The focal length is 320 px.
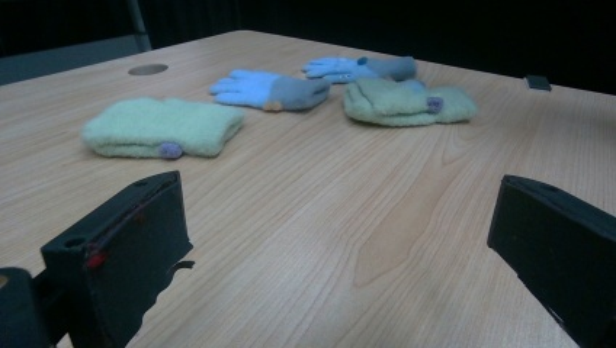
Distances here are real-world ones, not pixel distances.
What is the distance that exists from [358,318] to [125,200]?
0.350 ft

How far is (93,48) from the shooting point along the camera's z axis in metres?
1.322

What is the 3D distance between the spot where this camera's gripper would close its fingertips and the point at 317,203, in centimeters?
8.4

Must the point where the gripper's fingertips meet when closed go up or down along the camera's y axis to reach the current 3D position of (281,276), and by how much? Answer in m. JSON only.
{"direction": "down", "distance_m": 0.042}

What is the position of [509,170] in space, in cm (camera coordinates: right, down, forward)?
(14.5, -0.3, 22.6)

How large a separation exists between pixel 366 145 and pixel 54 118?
295 millimetres

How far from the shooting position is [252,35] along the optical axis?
1.891ft

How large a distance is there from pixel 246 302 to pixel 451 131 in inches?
8.80

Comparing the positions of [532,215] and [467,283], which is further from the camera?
[467,283]

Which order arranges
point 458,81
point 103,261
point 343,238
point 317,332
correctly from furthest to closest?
point 458,81 → point 343,238 → point 317,332 → point 103,261

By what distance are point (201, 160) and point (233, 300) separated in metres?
0.125

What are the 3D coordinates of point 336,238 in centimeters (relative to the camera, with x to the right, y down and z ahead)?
(1.5, 3.5, 17.3)

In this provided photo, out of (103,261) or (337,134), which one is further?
(337,134)

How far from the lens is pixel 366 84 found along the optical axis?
290 millimetres

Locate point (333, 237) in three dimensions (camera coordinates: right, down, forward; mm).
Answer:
(14, 35, 174)

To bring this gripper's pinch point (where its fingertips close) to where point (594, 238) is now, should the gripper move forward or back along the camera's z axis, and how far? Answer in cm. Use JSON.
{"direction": "back", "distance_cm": 5.2}

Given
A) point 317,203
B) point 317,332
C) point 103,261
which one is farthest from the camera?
point 317,203

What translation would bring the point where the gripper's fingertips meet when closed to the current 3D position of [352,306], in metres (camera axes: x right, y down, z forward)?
(0.010, 0.052, 0.027)

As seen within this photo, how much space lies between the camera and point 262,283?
5.91 inches

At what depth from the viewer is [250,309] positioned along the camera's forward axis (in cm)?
14.0

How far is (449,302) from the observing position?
142 mm

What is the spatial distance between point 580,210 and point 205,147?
217 millimetres

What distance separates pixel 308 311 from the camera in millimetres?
139

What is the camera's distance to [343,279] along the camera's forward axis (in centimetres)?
15.2

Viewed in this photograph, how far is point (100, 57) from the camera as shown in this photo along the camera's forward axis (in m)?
1.340

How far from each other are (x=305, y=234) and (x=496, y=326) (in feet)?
0.318
